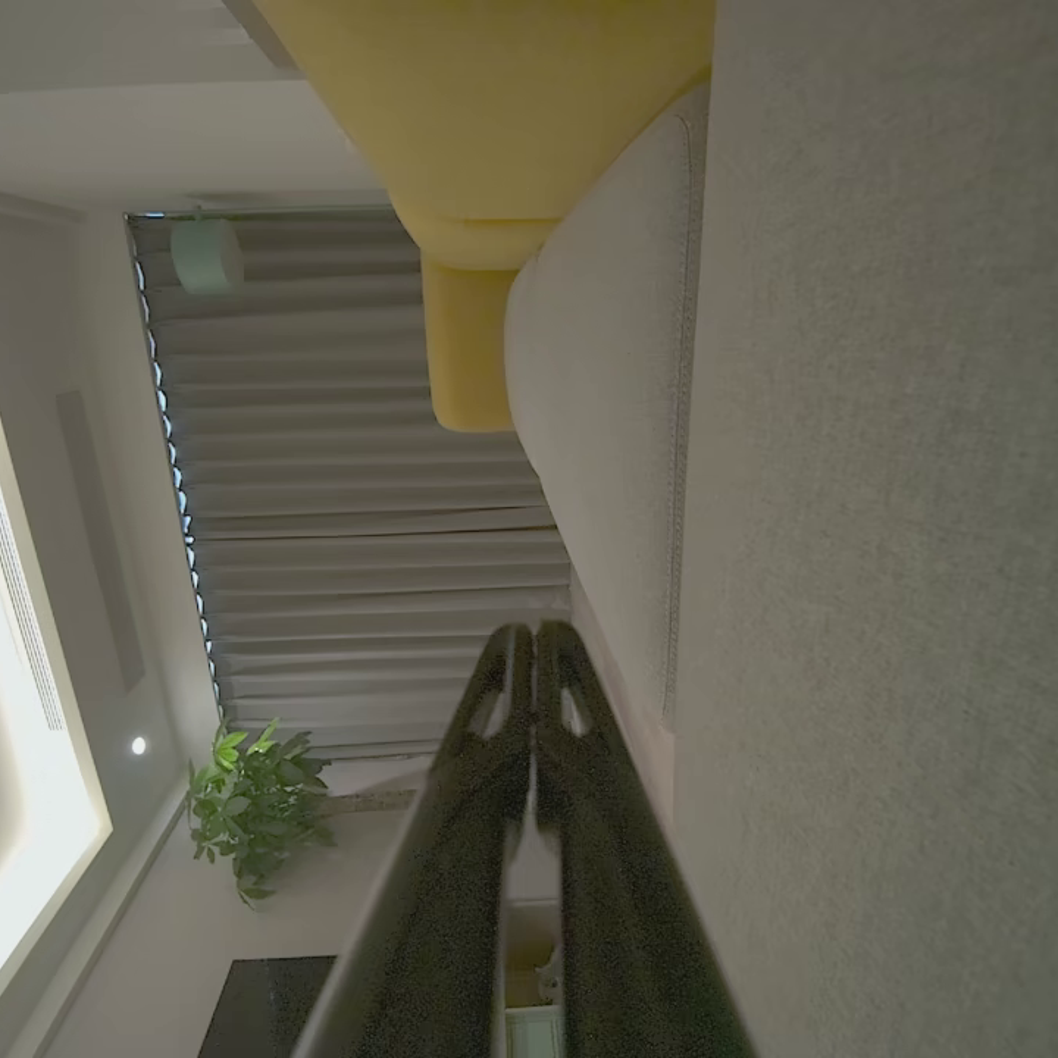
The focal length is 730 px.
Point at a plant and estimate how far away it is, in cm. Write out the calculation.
Position in the image: (254, 795)
Endpoints: (194, 818), (317, 808)
Span in the image = √((317 - 194)² + (818 - 808)²) = 123 px
True span ≈ 55.3 cm
Depth = focal length × true span / span in the image = 730 × 55.3 / 123 = 328.2 cm
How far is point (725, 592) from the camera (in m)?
0.323
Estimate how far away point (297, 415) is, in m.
3.600
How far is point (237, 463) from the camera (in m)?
3.673
